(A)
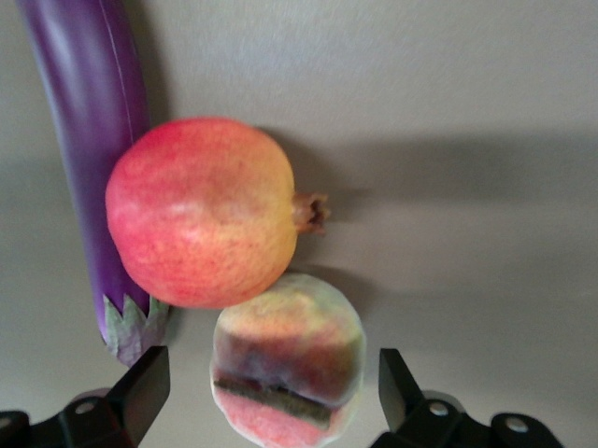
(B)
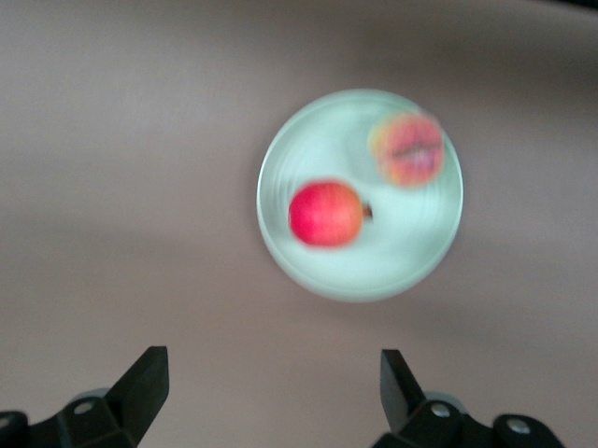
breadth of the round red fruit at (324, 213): 7.8 centimeters
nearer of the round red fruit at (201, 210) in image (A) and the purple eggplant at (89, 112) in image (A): the round red fruit
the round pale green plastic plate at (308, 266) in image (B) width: 22.9 centimeters
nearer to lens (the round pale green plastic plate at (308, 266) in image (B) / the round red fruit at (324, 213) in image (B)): the round red fruit
